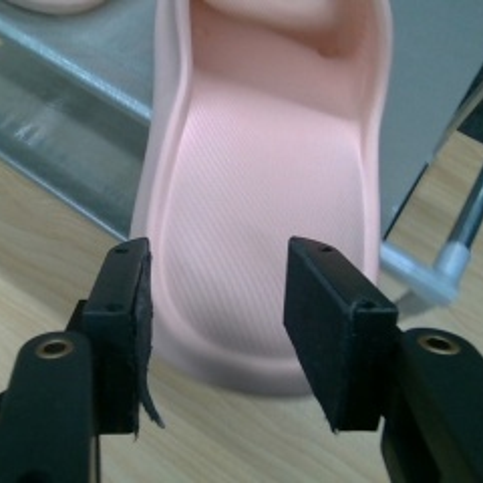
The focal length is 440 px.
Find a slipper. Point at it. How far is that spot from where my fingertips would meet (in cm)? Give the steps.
Where the fingertips would meet: pixel (217, 266), depth ≈ 11.2 cm
Slipper: pixel (272, 67), depth ≈ 21.2 cm
Forward = object depth - fingertip depth = 21.2 - 11.2 = 10.0 cm
Right of the fingertips ≈ 3.5 cm
Down from the fingertips ≈ -9.1 cm
Straight-line distance = sqrt(forward^2 + right^2 + down^2) = sqrt(10.0^2 + 3.5^2 + (-9.1)^2) = 14.0 cm
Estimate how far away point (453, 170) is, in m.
0.44
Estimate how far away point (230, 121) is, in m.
0.19
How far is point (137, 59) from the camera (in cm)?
23.1
